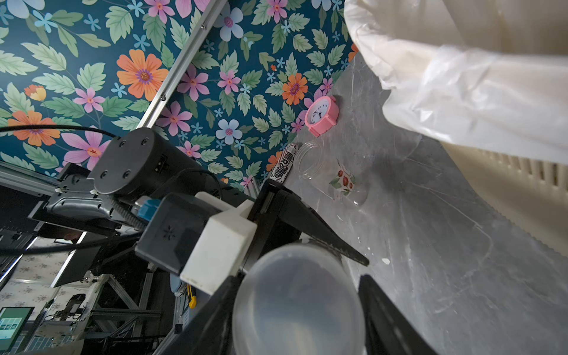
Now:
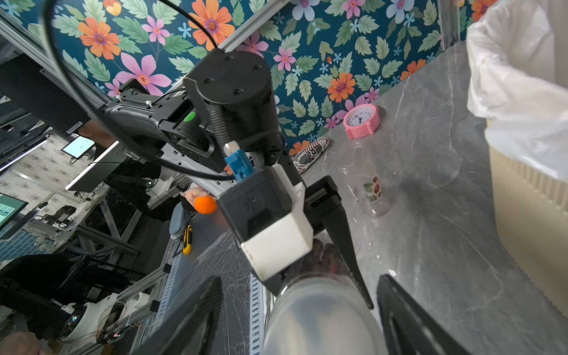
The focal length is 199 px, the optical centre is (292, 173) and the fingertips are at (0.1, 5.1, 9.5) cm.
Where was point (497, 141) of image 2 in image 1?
[392, 115]
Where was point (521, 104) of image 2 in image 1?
[400, 70]
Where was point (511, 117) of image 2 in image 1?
[404, 84]
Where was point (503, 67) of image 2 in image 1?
[370, 37]
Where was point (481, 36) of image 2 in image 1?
[353, 8]
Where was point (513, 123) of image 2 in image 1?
[404, 91]
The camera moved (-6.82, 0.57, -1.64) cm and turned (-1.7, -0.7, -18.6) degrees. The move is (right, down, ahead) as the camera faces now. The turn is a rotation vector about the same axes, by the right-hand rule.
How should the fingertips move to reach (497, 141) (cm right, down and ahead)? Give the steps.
In image 1: (392, 115)
Lens distortion: small
With the camera's turn undone = (392, 115) rotated by (1.7, 0.7, 18.6) degrees = (410, 144)
Parallax in x = 410 - 497 = -87 px
Pixels from centre = 410 - 292 = 118 px
Depth = (focal length * move right - pixels from centre * move ahead) / parallax = (199 * (-6.82) - 118 * (-1.64)) / (-87) = (-1357.18 - (-193.52)) / (-87) = -1163.66 / (-87) = 13.4 cm
Right of the camera ~ 13.8 cm
Down from the camera ~ -2.0 cm
Offset = (right, down, depth) - fingertips = (13.8, -2.0, 13.4) - (0.1, 5.1, 9.5) = (13.7, -7.1, 3.9) cm
Between the fingers? no
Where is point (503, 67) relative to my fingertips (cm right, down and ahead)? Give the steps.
In image 1: (370, 37)
Lens distortion: small
With the camera's turn undone = (370, 37) rotated by (1.7, 0.7, 18.6) degrees = (416, 61)
Parallax in x = 416 - 503 = -87 px
Pixels from centre = 416 - 292 = 124 px
Depth = (focal length * move right - pixels from centre * move ahead) / parallax = (199 * (-6.82) - 124 * (-1.64)) / (-87) = (-1357.18 - (-203.36)) / (-87) = -1153.82 / (-87) = 13.3 cm
Right of the camera ~ 14.1 cm
Down from the camera ~ -6.6 cm
Offset = (right, down, depth) - fingertips = (14.1, -6.6, 13.3) - (0.1, 5.1, 9.5) = (14.0, -11.7, 3.8) cm
Between the fingers? no
